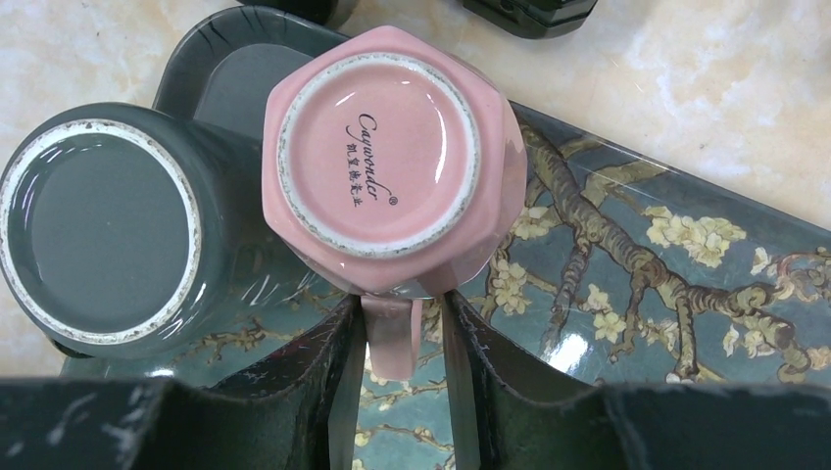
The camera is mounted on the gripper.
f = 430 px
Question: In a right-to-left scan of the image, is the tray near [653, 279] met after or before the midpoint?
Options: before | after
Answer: before

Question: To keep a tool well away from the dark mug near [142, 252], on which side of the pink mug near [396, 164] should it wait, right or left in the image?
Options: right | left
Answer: right

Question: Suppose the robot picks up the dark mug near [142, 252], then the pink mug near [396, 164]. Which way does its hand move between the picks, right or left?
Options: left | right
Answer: right

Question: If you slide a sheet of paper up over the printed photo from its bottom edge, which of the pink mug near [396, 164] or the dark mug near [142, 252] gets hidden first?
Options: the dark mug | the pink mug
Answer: the dark mug

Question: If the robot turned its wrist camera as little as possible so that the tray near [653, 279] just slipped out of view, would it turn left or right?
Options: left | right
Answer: left

